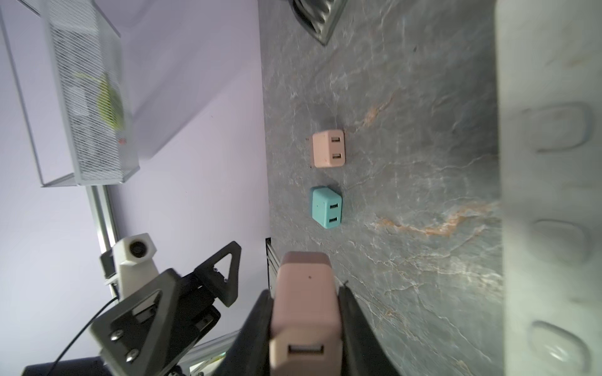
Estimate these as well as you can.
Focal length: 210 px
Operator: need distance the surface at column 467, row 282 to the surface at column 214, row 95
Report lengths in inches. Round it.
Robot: 22 inches
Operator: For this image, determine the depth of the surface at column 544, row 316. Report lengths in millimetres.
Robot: 109 millimetres
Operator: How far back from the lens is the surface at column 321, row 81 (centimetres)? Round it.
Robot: 27 centimetres
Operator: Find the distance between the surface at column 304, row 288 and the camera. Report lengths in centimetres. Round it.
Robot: 8 centimetres
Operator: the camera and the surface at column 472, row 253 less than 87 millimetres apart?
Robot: no
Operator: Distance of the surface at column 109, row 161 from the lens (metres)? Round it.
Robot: 0.37 metres
